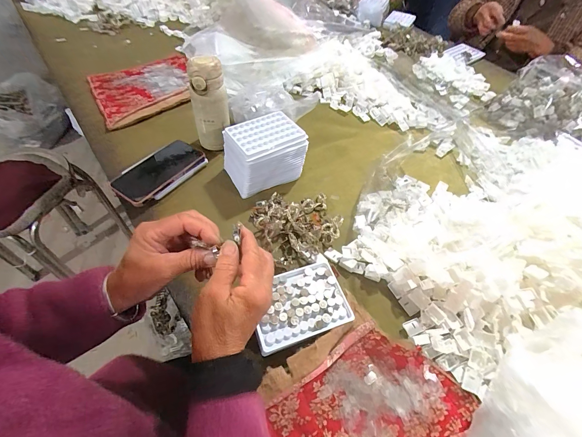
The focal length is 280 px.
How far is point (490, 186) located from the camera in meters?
0.611

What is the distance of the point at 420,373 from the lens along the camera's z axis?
0.372 metres

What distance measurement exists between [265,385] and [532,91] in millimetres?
953

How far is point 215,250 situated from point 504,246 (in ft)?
1.450

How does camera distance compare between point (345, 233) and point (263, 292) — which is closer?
point (263, 292)

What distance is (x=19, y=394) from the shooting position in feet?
0.736

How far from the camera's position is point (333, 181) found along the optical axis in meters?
0.595

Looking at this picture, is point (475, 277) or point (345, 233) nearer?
point (475, 277)

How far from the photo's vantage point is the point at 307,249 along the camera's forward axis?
1.578ft

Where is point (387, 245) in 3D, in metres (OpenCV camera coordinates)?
(0.160, 0.046, 0.473)

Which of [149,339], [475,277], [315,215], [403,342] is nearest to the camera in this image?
[403,342]

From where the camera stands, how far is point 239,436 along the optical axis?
0.247 metres

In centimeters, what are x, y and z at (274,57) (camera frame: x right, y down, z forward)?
(-4.9, -47.2, 83.6)

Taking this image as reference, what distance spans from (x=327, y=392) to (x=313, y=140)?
514 mm

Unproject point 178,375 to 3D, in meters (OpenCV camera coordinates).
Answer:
(-0.198, 0.277, 0.501)

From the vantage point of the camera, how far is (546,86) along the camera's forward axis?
754mm

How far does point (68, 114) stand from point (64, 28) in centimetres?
88.0

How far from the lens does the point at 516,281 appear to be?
413 millimetres

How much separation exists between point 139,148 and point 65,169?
1.509ft

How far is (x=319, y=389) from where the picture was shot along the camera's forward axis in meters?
0.359

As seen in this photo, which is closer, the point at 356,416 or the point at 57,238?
the point at 356,416

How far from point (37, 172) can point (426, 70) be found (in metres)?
1.295

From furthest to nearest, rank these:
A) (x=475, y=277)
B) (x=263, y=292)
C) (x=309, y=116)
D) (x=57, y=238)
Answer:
(x=57, y=238), (x=309, y=116), (x=475, y=277), (x=263, y=292)
